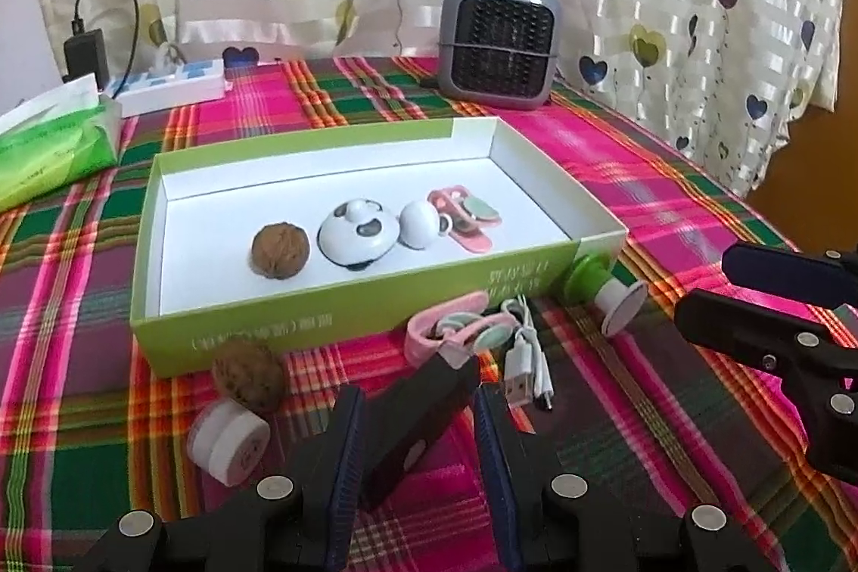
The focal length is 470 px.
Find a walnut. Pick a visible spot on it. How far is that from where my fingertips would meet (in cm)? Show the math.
Where the fingertips would meet: pixel (418, 399), depth: about 13.1 cm
Walnut: pixel (282, 244), depth: about 21.6 cm
Ahead = object depth - fingertip depth = 21.6 - 13.1 = 8.5 cm
Right of the fingertips: about -6.5 cm
Down from the fingertips: about -5.1 cm
Distance = sqrt(ahead^2 + right^2 + down^2) = sqrt(8.5^2 + (-6.5)^2 + (-5.1)^2) = 11.9 cm
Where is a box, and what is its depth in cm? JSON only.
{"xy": [198, 292], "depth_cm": 21.4}
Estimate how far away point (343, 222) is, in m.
0.236
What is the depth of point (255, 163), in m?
0.279
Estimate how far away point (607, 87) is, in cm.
64.0
